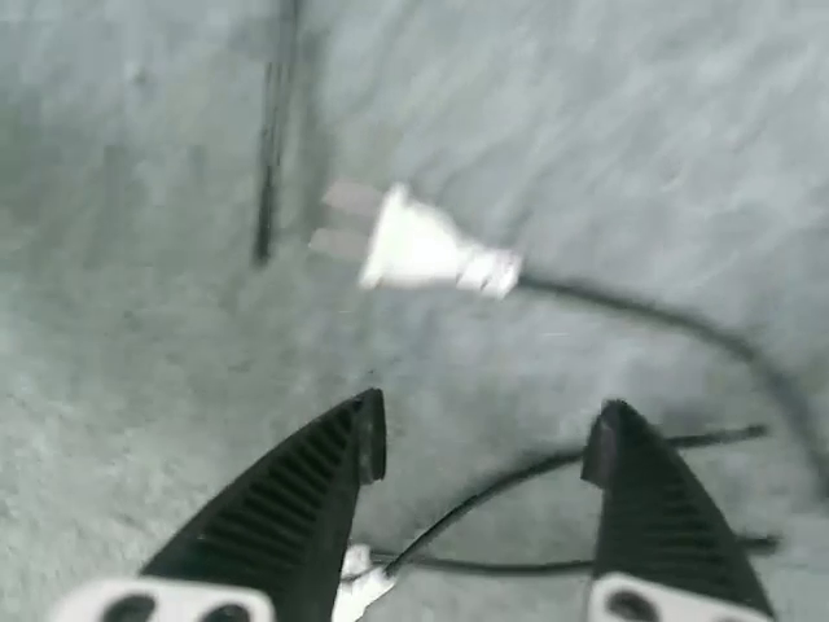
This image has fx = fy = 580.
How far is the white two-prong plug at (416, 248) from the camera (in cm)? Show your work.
Real size: about 2.5 cm
Opposite edges: (414, 287), (419, 202)
Size in pixels = sqrt((419 - 414)^2 + (287 - 202)^2) = 85 px
Distance = focal length * real size / size in pixels = 580 * 2.5 / 85 = 17.1 cm
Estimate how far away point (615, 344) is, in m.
0.17
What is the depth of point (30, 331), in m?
0.19
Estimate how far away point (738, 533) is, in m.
0.20
